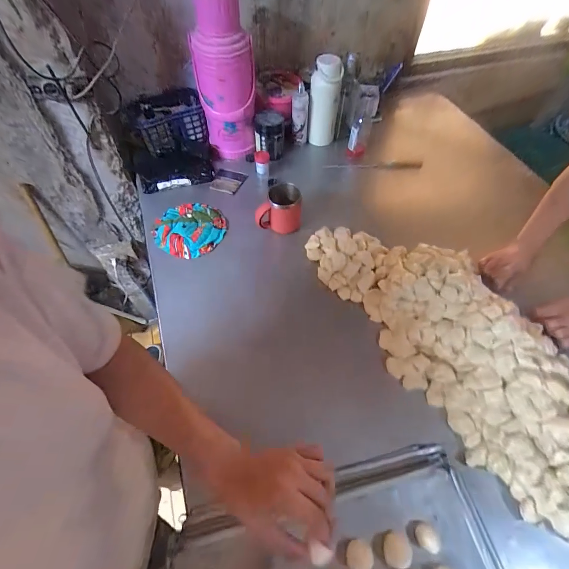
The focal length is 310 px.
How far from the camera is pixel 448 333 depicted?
608mm

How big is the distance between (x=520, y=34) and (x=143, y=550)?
2.064 meters

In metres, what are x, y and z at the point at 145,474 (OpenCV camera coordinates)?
(-0.215, 0.293, 0.478)

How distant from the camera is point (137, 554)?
434 millimetres

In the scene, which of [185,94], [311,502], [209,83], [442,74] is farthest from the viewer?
[442,74]

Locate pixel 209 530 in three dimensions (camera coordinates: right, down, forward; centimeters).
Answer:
(-11.1, 36.5, 45.8)

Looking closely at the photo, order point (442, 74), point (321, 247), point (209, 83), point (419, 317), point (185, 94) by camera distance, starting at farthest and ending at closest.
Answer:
1. point (442, 74)
2. point (185, 94)
3. point (209, 83)
4. point (321, 247)
5. point (419, 317)

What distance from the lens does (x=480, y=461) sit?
528 millimetres

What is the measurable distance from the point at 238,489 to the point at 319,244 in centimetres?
56.0

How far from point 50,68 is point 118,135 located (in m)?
0.224

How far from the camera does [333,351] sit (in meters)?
0.887

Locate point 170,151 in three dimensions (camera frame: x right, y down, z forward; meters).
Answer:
(-0.368, -0.430, 0.997)

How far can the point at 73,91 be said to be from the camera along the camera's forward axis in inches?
27.90

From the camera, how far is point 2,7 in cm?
60.0

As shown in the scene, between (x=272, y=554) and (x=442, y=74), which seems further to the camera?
(x=442, y=74)

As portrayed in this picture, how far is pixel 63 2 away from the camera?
74.7cm

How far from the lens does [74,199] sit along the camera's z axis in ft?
3.100

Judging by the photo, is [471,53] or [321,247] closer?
[321,247]

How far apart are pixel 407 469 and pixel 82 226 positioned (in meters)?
1.135

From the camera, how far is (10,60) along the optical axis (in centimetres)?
65.9

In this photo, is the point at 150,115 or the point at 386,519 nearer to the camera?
the point at 386,519

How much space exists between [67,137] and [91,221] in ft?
0.933

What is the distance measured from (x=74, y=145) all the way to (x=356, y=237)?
0.794 meters
